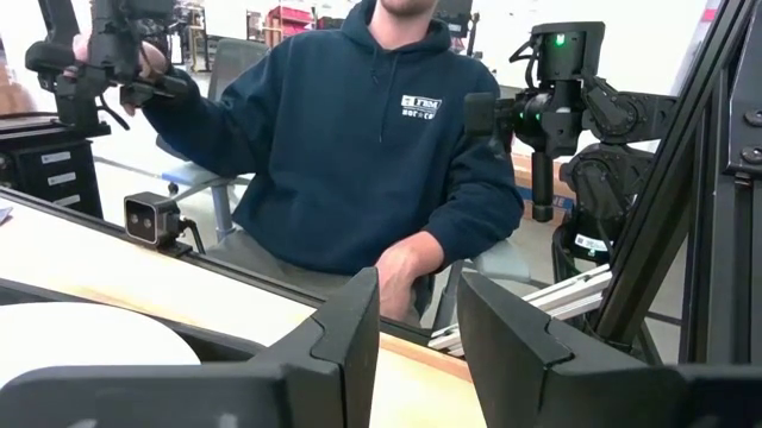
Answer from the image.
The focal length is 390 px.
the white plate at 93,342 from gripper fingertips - 28.1cm
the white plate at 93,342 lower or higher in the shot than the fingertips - lower
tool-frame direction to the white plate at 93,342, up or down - down
